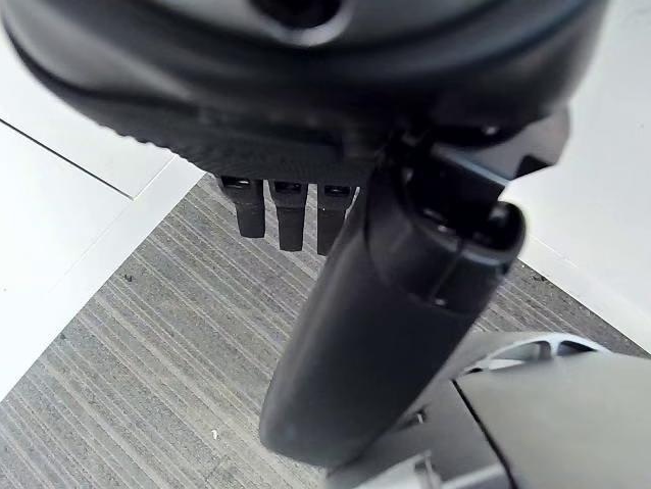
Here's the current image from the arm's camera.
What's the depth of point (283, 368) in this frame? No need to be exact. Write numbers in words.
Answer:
Eight centimetres
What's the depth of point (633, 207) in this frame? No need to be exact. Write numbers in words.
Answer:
Thirty-four centimetres
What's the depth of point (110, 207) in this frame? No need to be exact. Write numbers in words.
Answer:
Sixty centimetres
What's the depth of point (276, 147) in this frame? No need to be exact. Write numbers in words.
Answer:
Six centimetres
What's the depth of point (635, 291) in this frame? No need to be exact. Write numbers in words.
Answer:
Forty-six centimetres
